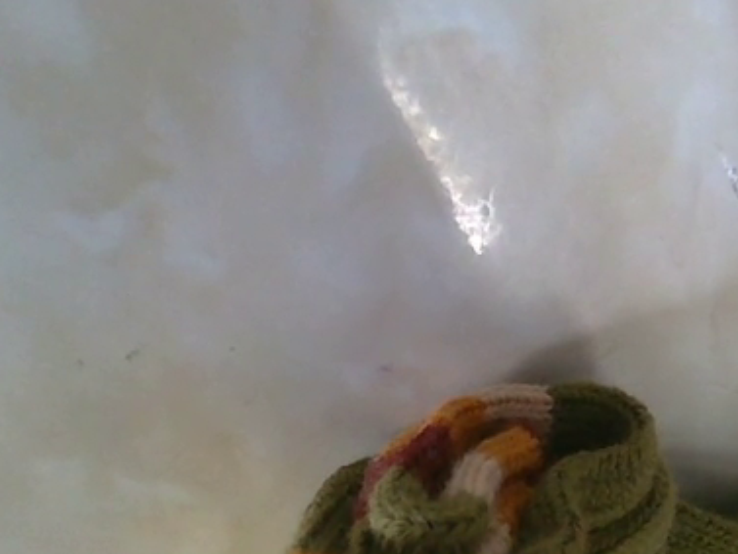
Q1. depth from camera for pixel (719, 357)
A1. Its depth is about 100 mm.

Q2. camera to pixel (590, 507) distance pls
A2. Maybe 81 mm.

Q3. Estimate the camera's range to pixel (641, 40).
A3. I'd estimate 72 mm.

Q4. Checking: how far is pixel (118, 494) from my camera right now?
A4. The depth is 88 mm.

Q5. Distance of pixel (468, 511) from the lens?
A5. Around 72 mm.

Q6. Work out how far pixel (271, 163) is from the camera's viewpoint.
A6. It's 70 mm away.

